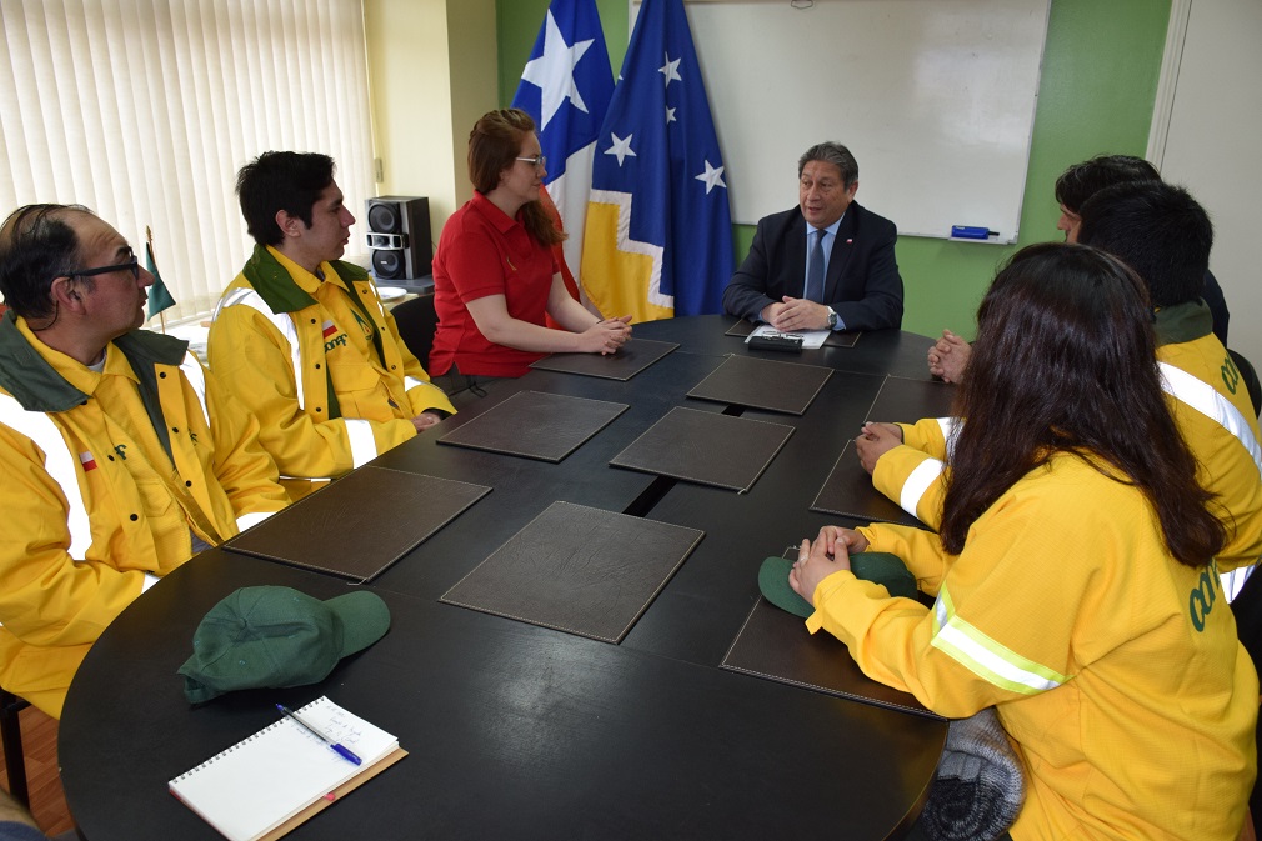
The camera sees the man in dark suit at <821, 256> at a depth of three hundred sixty-three centimetres.
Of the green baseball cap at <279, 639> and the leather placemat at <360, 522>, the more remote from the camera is the leather placemat.
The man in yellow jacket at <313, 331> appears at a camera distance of two hundred seventy-seven centimetres.
